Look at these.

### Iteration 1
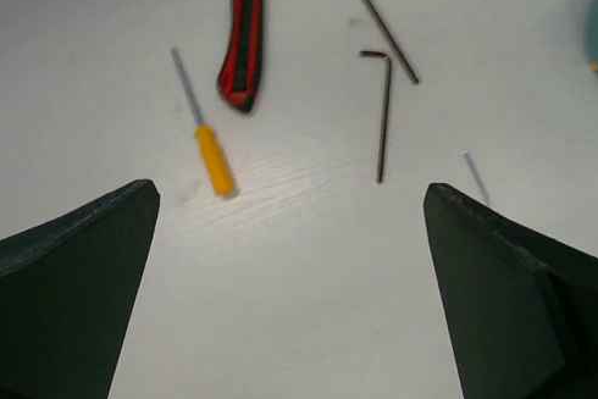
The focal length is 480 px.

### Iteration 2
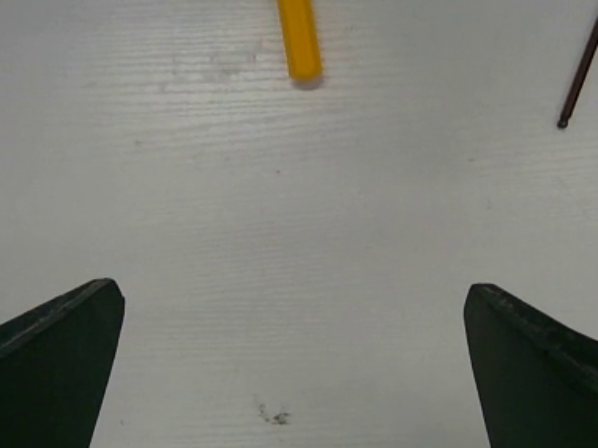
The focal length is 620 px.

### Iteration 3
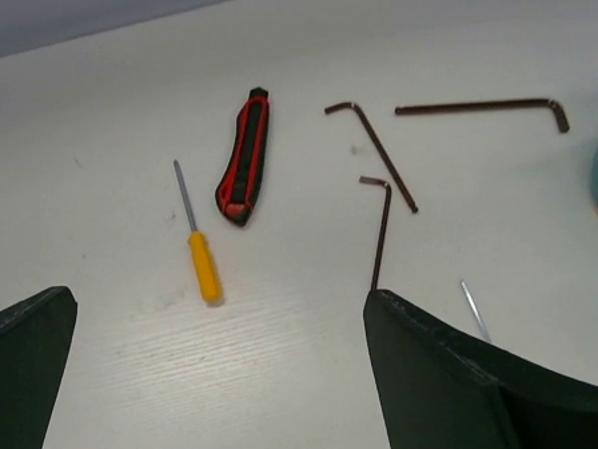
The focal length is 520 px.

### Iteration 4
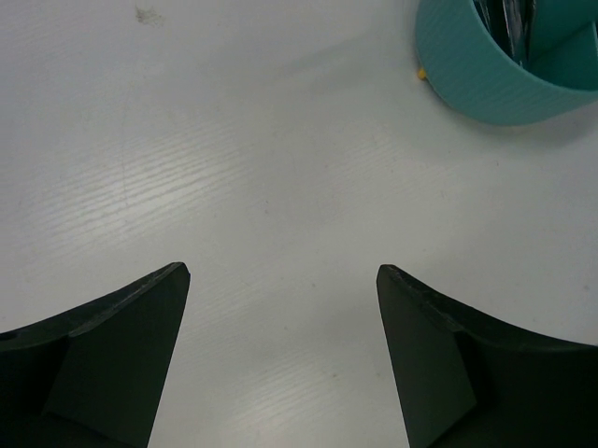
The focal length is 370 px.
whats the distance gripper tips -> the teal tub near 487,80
around 186 mm
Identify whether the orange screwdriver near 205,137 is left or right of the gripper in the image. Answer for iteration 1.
left
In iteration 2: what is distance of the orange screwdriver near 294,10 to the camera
around 313 mm
